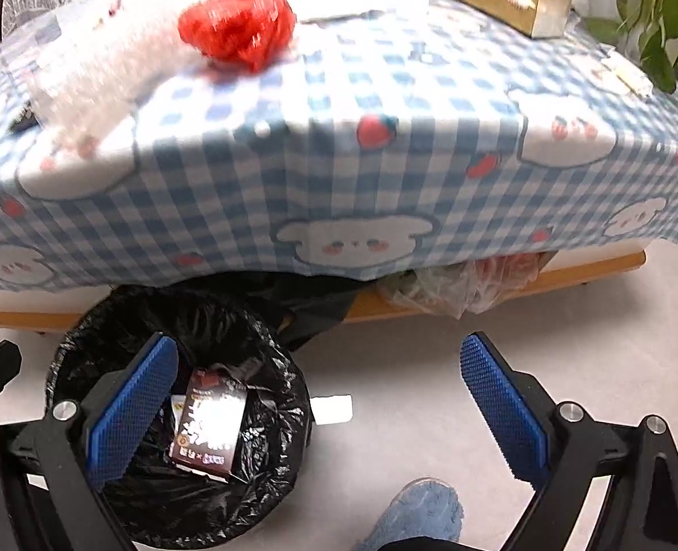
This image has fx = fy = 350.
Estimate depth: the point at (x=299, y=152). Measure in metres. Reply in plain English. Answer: Measured from the camera, the point at (x=299, y=152) is 0.186 m away.
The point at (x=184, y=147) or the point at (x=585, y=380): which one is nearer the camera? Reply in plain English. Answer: Of the point at (x=184, y=147) and the point at (x=585, y=380), the lower depth value goes to the point at (x=184, y=147).
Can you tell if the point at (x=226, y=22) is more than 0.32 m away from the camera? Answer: no
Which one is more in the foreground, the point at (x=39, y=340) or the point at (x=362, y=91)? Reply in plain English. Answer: In the depth comparison of the point at (x=39, y=340) and the point at (x=362, y=91), the closer one is the point at (x=362, y=91).
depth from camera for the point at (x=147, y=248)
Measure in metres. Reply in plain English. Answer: From the viewpoint of this photo, the point at (x=147, y=248) is 0.244 m away.
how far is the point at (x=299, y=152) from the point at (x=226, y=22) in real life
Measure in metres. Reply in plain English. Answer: The actual distance between the point at (x=226, y=22) and the point at (x=299, y=152) is close to 0.096 m.
